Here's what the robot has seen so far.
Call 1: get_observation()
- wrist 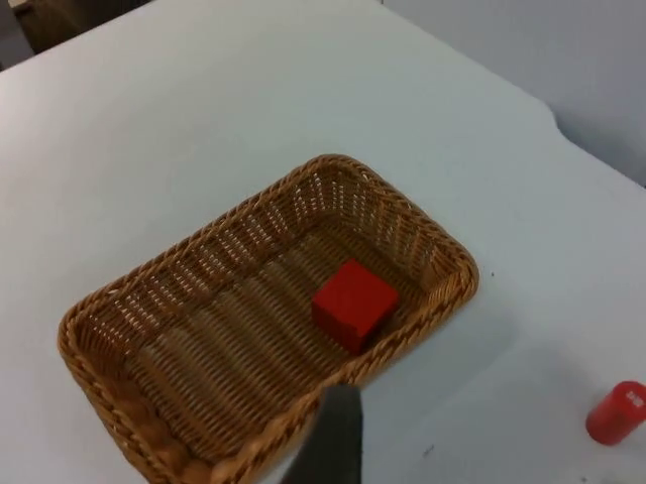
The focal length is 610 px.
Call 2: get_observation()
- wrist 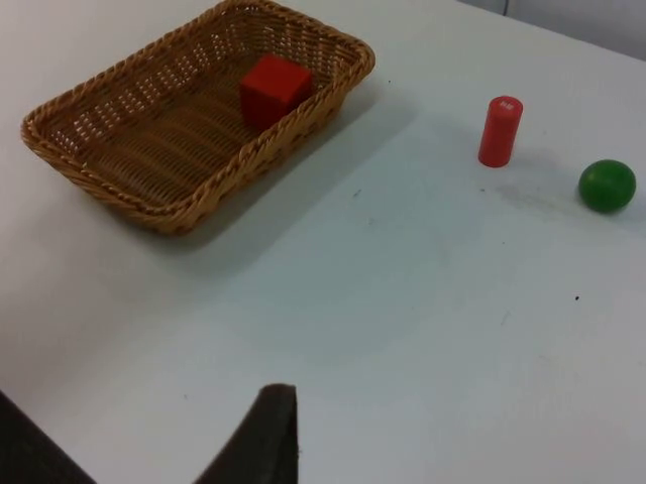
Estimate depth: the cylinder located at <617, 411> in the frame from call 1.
432 mm
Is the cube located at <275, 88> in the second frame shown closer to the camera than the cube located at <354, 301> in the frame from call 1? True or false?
false
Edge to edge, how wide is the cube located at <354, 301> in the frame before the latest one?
54 mm
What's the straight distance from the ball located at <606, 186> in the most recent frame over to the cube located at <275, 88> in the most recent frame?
296 mm
